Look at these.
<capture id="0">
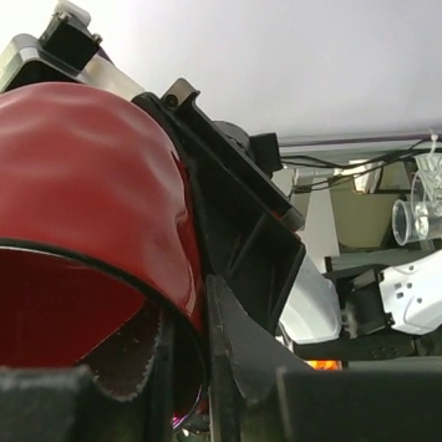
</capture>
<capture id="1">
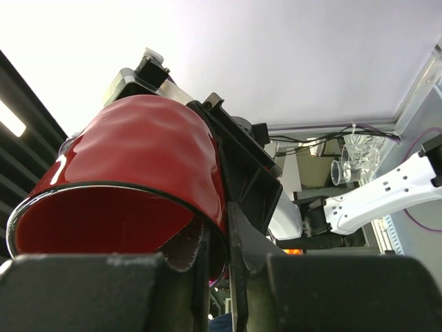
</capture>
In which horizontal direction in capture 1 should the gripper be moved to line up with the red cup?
left
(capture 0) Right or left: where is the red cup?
left
